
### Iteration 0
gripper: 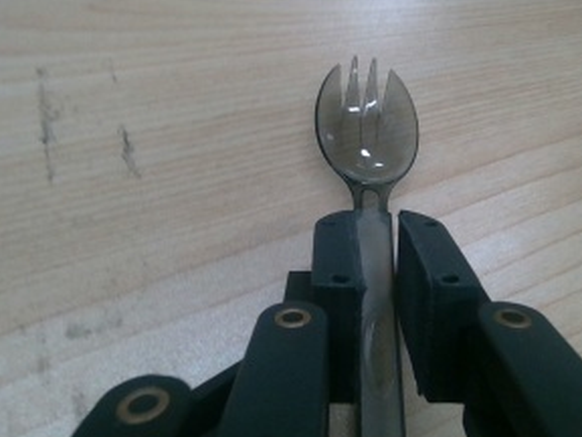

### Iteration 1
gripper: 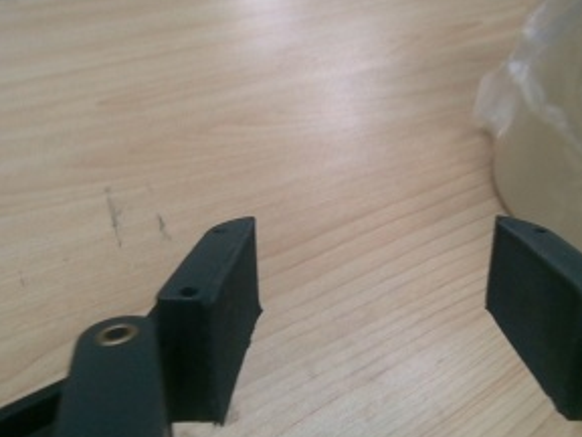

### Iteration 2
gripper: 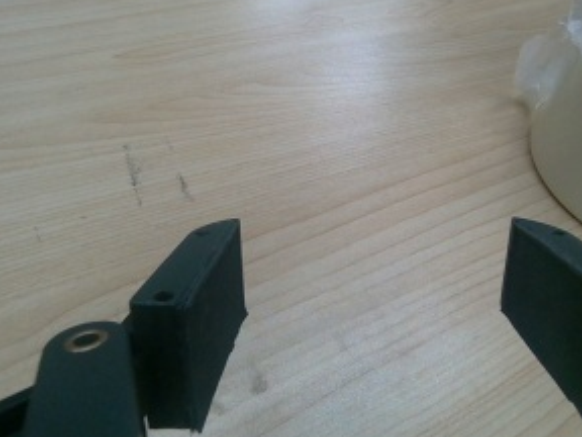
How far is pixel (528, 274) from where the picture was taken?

Somewhere near 3.5 inches.

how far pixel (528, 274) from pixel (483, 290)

Roughly 4.0 inches.

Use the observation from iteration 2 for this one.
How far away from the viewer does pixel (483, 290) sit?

The depth is 7.2 inches.

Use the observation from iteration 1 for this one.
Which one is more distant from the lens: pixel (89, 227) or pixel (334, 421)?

Pixel (89, 227) lies farther out.

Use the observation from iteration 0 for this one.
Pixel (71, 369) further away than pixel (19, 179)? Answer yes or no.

no

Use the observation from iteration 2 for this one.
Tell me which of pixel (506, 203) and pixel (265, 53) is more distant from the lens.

Pixel (265, 53) is more distant.

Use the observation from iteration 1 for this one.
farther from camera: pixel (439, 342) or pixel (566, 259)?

pixel (439, 342)

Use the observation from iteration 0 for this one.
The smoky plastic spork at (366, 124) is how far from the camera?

About 4.7 inches.

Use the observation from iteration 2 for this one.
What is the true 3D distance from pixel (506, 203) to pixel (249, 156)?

About 5.2 inches, straight-line.

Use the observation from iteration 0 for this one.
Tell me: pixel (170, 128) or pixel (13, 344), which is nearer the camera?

That would be pixel (13, 344).

